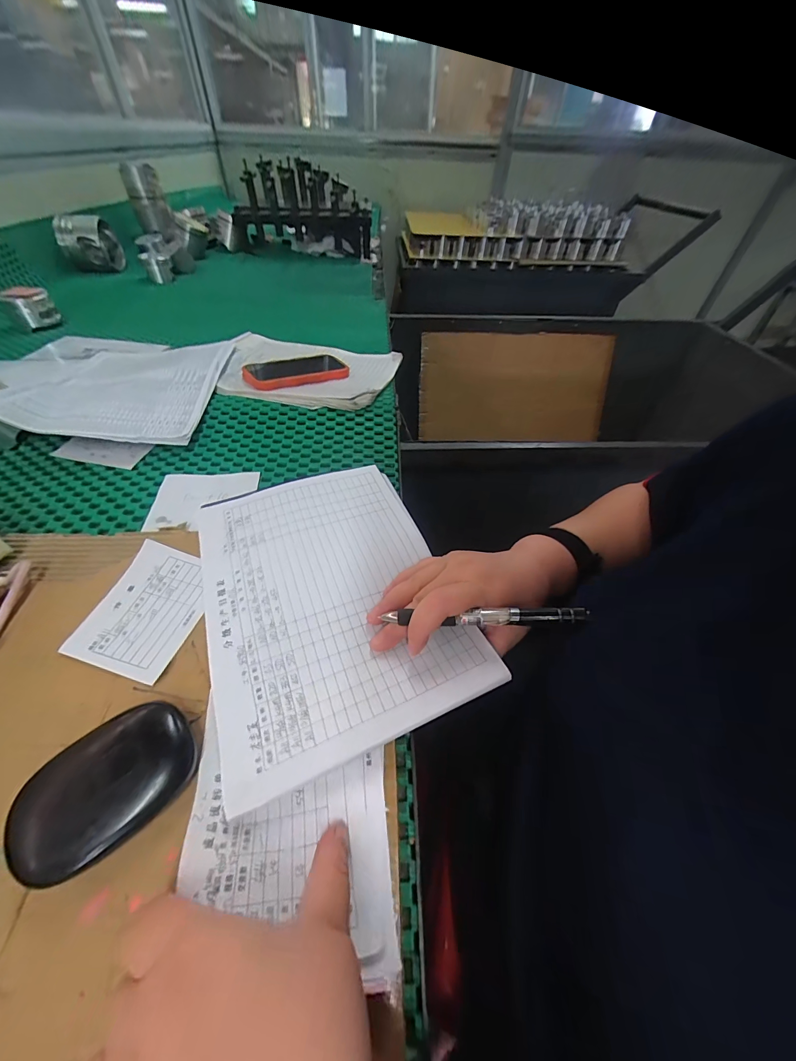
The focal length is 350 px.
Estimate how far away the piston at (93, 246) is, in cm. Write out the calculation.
Edge pixels: (56, 243), (120, 243)
Physical span ≈ 17.7 cm
Apparent span = 120 - 56 = 64 px
Distance = focal length · physical span / apparent span = 350 · 17.7 / 64 = 96.8 cm
